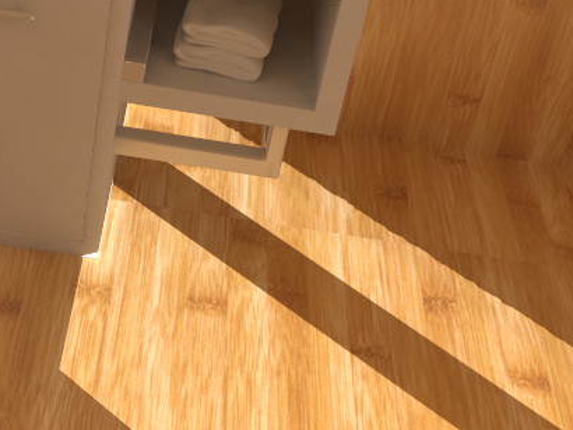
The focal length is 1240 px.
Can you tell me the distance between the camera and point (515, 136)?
8.06ft

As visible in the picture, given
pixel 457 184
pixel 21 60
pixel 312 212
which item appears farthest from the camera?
pixel 457 184

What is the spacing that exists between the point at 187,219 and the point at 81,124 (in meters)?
0.34

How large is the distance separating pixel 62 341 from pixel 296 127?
472 mm

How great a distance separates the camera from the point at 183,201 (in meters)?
2.17

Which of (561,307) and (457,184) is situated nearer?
(561,307)

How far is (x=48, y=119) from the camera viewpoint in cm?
184

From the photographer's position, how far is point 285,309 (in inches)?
78.6

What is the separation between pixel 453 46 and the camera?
2.34 meters

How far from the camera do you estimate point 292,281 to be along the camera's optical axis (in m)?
2.06

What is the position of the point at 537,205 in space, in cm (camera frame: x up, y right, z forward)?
(2, 48, 237)

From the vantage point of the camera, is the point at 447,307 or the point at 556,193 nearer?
the point at 447,307

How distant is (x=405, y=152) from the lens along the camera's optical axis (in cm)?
243

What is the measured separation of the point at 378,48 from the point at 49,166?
74cm

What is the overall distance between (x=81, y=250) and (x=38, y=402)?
12.9 inches

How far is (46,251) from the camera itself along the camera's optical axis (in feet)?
6.55

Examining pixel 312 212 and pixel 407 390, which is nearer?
pixel 407 390

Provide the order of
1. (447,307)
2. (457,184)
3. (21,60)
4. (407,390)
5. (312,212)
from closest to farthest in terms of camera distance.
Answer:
(21,60) → (407,390) → (447,307) → (312,212) → (457,184)

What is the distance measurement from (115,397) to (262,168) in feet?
1.38

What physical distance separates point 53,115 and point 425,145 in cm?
88

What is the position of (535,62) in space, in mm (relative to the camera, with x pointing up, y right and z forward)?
(292, 475, 2357)

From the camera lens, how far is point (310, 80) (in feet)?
6.25

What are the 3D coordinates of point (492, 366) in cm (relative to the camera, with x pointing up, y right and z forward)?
(-24, 33, 198)
